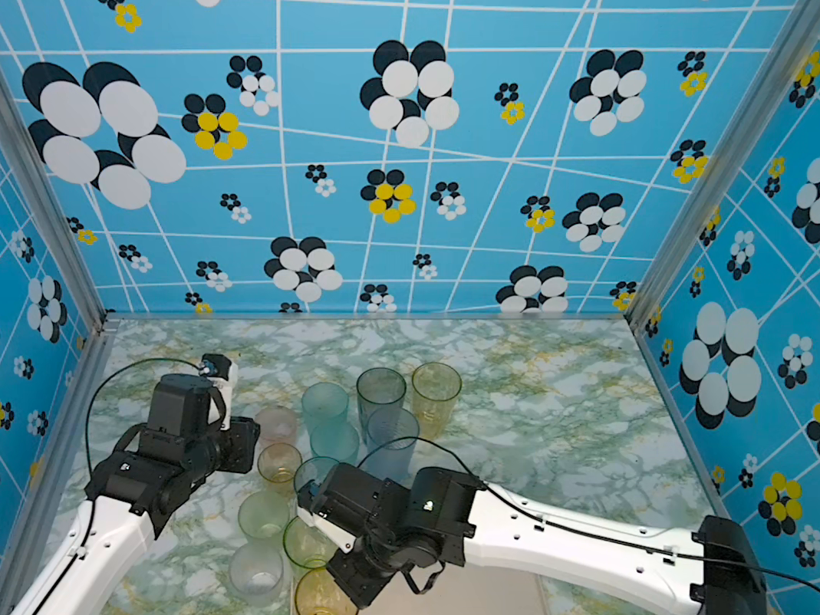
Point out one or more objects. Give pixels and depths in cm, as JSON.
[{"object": "grey tall glass", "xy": [389, 386], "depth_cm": 94.7}]
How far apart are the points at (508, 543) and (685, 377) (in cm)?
84.0
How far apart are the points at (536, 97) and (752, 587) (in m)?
0.76
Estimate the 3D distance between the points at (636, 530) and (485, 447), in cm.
56.9
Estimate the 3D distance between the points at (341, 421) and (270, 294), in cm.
41.1
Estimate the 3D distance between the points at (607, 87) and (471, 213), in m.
0.29
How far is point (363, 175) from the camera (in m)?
1.02
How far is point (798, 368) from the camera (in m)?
0.84
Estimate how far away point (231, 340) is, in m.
1.19
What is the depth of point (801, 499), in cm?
84.3
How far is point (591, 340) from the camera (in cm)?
118.8
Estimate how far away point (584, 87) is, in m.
0.90
